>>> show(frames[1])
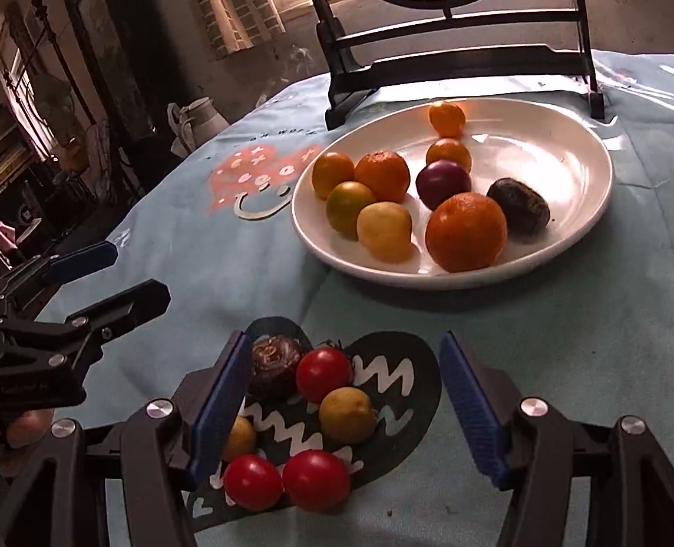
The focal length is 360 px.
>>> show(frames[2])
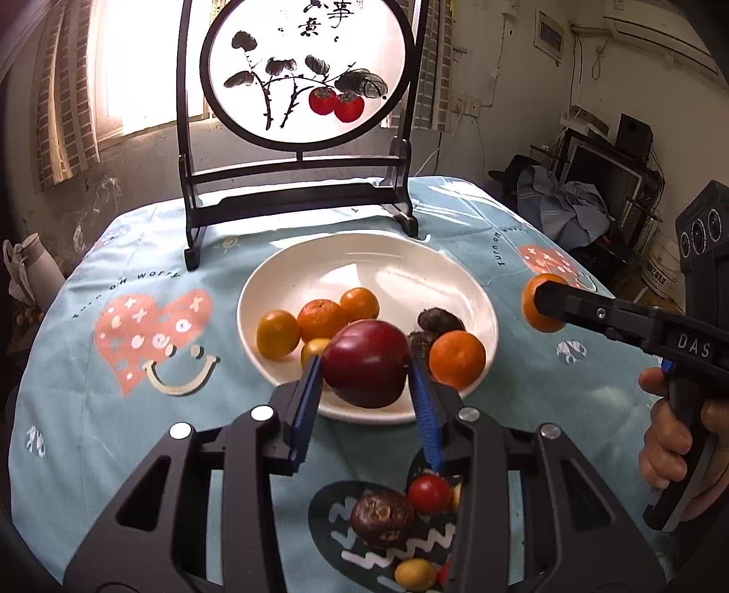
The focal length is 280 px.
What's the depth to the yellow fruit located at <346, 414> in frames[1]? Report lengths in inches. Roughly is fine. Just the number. 6
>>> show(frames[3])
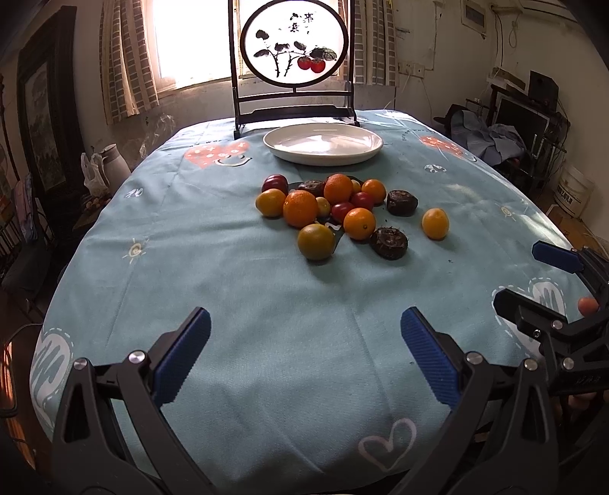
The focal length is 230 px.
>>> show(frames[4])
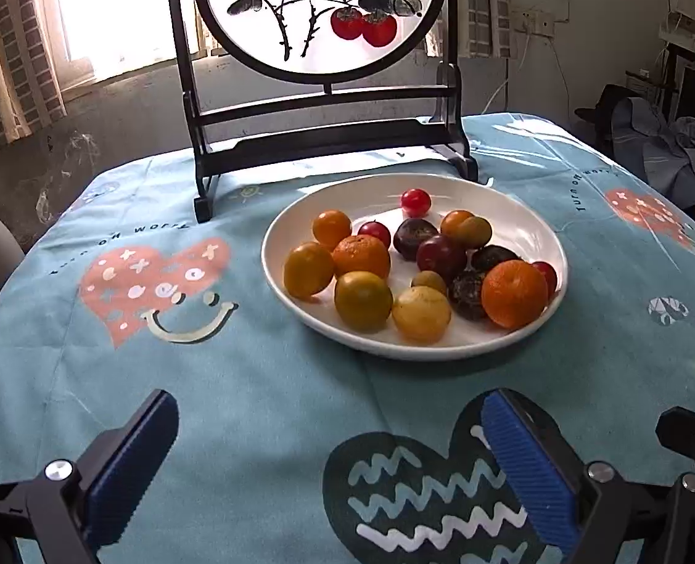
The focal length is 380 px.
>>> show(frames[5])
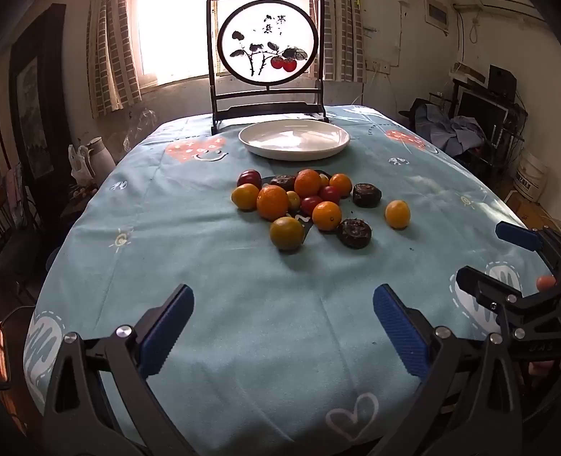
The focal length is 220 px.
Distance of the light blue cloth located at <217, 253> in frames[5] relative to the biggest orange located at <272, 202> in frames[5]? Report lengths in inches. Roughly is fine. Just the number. 4
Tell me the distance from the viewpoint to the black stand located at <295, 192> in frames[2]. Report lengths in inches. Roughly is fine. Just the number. 16
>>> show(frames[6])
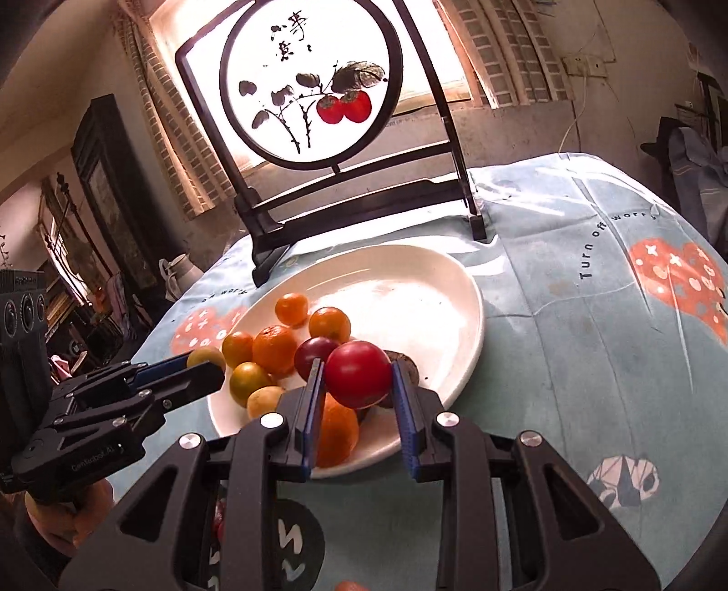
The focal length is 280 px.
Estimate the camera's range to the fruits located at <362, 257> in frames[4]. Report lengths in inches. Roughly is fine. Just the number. 11
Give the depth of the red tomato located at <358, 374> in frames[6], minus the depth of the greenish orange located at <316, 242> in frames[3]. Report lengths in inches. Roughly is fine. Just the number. -5
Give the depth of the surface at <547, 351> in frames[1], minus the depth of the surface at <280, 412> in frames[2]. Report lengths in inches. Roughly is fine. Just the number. 3
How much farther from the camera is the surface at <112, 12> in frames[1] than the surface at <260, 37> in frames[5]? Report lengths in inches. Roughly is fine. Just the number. 22
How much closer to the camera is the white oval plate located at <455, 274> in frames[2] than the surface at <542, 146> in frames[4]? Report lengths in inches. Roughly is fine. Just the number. 8
